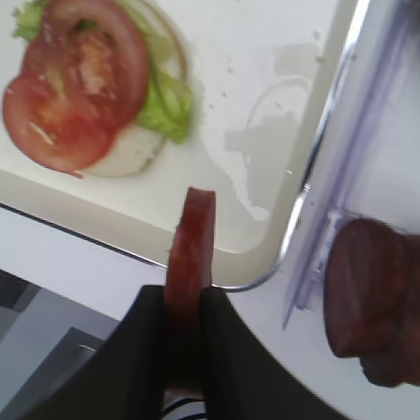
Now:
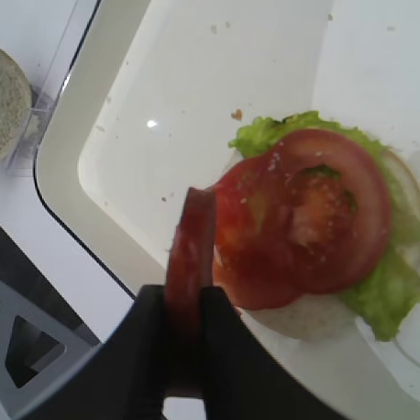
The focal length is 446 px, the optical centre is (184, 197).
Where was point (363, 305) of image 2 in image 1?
[151, 119]
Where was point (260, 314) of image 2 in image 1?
[96, 168]
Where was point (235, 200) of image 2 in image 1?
[36, 80]
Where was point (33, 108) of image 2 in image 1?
out of view
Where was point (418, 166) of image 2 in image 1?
[160, 0]
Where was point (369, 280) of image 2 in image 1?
[148, 97]
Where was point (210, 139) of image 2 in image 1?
[6, 45]
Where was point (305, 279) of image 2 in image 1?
[109, 119]
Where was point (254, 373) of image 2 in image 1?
on the gripper
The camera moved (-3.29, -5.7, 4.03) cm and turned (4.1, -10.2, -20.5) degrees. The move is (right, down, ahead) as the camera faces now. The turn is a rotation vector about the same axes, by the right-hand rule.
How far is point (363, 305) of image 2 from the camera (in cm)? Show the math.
In image 1: (151, 119)
Lens distortion: small
Corrected for the turn = (151, 119) rotated by (-4.1, 10.2, 20.5) degrees = (253, 158)
Parallax in y = 158 - 305 = -147 px
Pixels from centre = 158 - 197 = -39 px
Depth = (focal length × move down - pixels from centre × move ahead) / parallax = (446 × (-5.7) - (-39) × 4.03) / (-147) = (-2542.2 - (-157.17)) / (-147) = -2385.03 / (-147) = 16.2 cm
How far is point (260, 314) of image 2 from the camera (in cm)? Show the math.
In image 1: (96, 168)
Lens distortion: small
Corrected for the turn = (96, 168) rotated by (-4.1, 10.2, 20.5) degrees = (185, 185)
Parallax in y = 185 - 314 = -129 px
Pixels from centre = 185 - 197 = -12 px
Depth = (focal length × move down - pixels from centre × move ahead) / parallax = (446 × (-5.7) - (-12) × 4.03) / (-129) = (-2542.2 - (-48.36)) / (-129) = -2493.84 / (-129) = 19.3 cm
